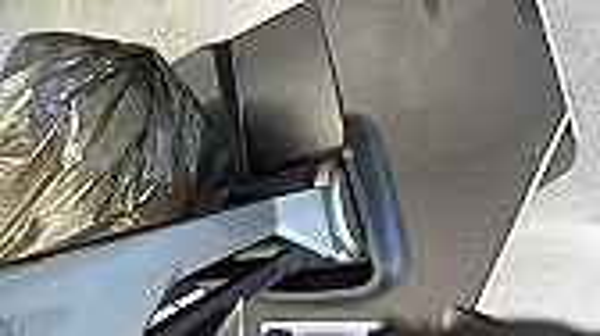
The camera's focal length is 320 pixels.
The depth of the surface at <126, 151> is 11.4 inches.
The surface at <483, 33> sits 13.9 inches from the camera.
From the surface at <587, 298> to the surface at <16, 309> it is 31.6 inches.
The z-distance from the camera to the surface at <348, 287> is 15.5 inches.
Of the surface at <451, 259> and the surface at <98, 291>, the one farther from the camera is the surface at <451, 259>.
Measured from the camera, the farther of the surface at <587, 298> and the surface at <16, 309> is the surface at <587, 298>.
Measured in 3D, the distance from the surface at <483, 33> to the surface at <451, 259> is 9.9 inches.
